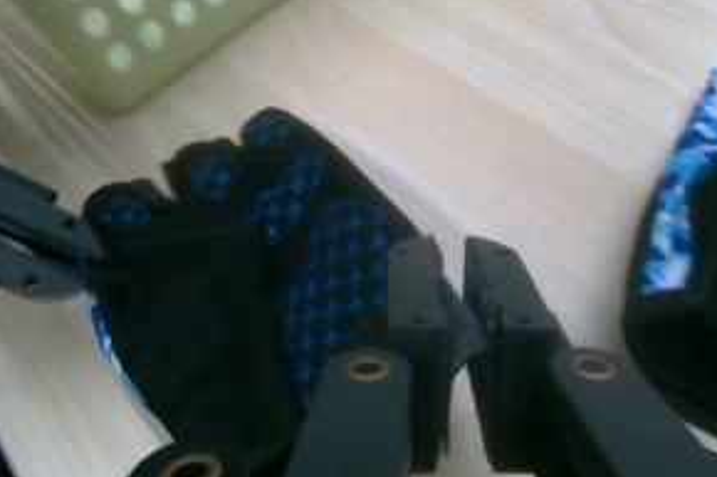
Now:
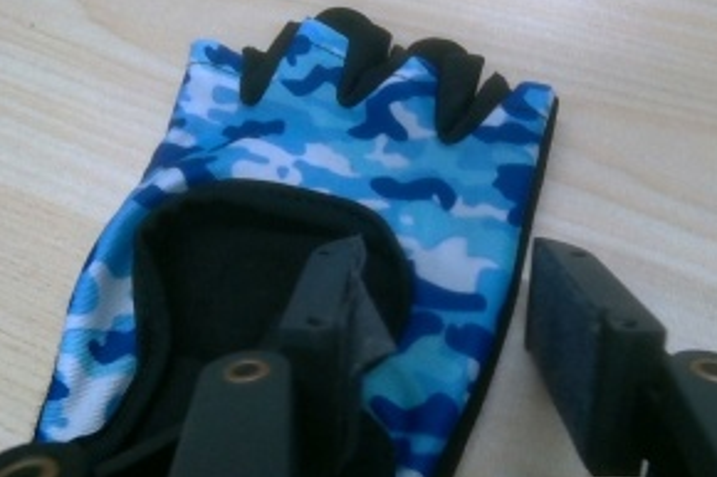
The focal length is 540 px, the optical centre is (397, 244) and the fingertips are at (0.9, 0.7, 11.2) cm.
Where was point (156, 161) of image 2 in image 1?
[691, 140]
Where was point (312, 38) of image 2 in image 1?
out of view
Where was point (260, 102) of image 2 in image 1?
out of view
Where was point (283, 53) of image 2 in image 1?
out of view
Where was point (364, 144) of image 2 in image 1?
out of view
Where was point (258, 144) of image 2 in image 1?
out of view
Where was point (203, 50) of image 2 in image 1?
out of view
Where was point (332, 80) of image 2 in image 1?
out of view
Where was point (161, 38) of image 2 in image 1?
[670, 59]
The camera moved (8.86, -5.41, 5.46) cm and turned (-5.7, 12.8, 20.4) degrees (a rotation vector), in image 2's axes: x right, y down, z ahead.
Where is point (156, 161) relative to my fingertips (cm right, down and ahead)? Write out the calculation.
Same point in image 1: (691, 140)
Lens distortion: small
With the camera's turn undone = (691, 140) rotated by (5.7, -12.8, -20.4) degrees = (499, 23)
Parallax in x = 499 − 156 = 343 px
Pixels from centre = 499 − 397 = 102 px
Depth = (focal length × move right − pixels from centre × move ahead) ÷ parallax = (540 × 8.86 − 102 × 5.46) ÷ 343 = (4784.4 − 556.92) ÷ 343 = 4227.48 ÷ 343 = 12.3 cm
Right of the camera = (x − centre x) × depth ÷ focal length = (156 − 397) × 12.3 ÷ 540 = -5.5 cm
Down from the camera = (y − centre y) × depth ÷ focal length = (161 − 244) × 12.3 ÷ 540 = -1.9 cm
From the fingertips = (right, down, depth) − fingertips = (-5.5, -1.9, 12.3) − (0.9, 0.7, 11.2) = (-6.4, -2.6, 1.1) cm
Between the fingers? no
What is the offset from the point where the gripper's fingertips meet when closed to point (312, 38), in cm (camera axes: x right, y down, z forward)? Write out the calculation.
Same point in image 1: out of view, so can't triangulate
Depth by eye ≈ 12.8 cm
Right of the camera = (x − centre x) × depth ÷ focal length = (312 − 397) × 12.8 ÷ 540 = -2.0 cm
Down from the camera = (y − centre y) × depth ÷ focal length = (38 − 244) × 12.8 ÷ 540 = -4.9 cm
From the fingertips = (right, down, depth) − fingertips = (-2.0, -4.9, 12.8) − (0.9, 0.7, 11.2) = (-2.9, -5.6, 1.6) cm
Between the fingers? no
